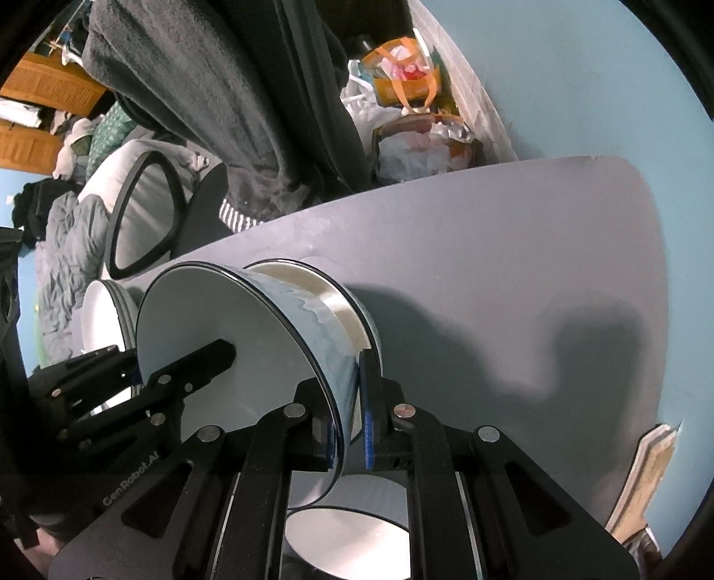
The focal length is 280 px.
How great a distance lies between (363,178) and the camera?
238 millimetres

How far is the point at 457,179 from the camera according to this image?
0.17 metres

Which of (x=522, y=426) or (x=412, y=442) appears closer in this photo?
(x=412, y=442)

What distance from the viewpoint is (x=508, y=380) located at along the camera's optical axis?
161mm

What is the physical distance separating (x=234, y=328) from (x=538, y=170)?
22.8cm

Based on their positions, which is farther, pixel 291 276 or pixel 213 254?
pixel 213 254

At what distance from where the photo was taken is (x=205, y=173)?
3.634ft

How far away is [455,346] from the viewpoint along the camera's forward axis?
17.3 cm

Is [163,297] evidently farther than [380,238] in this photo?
No

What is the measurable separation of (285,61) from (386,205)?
15.1 centimetres

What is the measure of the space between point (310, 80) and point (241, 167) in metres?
0.34

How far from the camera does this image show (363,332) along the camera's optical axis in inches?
5.44

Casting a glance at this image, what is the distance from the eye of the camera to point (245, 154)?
35.1cm

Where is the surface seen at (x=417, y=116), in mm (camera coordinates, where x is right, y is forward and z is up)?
(178, 585, 440)

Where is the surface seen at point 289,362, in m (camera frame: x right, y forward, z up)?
(-0.032, 0.148, -0.040)

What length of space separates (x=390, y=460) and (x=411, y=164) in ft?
2.14

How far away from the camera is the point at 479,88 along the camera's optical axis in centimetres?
43.3
